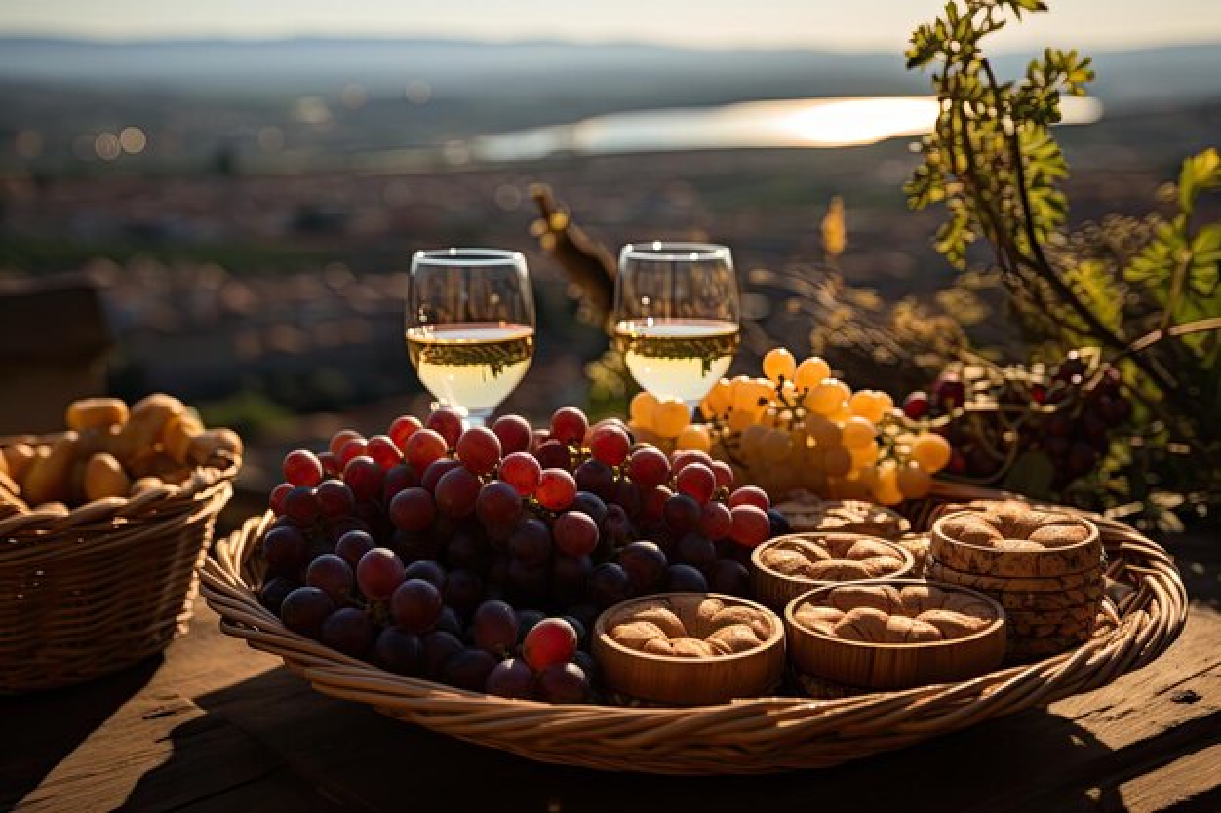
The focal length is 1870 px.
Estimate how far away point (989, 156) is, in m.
1.196
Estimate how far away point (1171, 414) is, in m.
1.347
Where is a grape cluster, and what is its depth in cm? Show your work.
Position in the image: (496, 544)
Opposite edges: (266, 560), (781, 521)
Apparent size = √((781 − 266)² + (560 − 521)²) = 516 px
Physical size ≈ 25.6 cm
Depth = focal length × physical size ÷ apparent size = 1870 × 25.6 ÷ 516 = 92.8 cm
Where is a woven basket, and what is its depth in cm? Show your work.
Position in the image: (734, 720)
Opposite edges: (235, 634), (1171, 642)
Apparent size = √((1171 − 235)² + (642 − 634)²) = 936 px
Physical size ≈ 39.7 cm
Depth = focal length × physical size ÷ apparent size = 1870 × 39.7 ÷ 936 = 79.3 cm
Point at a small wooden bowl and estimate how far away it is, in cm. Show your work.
Position in the image: (894, 654)
Opposite edges: (788, 648), (1003, 650)
Apparent size = √((1003 − 788)² + (650 − 648)²) = 215 px
Physical size ≈ 9.5 cm
Depth = focal length × physical size ÷ apparent size = 1870 × 9.5 ÷ 215 = 82.6 cm
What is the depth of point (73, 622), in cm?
98.0
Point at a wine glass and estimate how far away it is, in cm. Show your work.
Position in the image: (471, 326)
Opposite edges: (465, 248), (476, 424)
Apparent size = √((476 − 465)² + (424 − 248)²) = 176 px
Physical size ≈ 10.9 cm
Depth = focal length × physical size ÷ apparent size = 1870 × 10.9 ÷ 176 = 115.8 cm
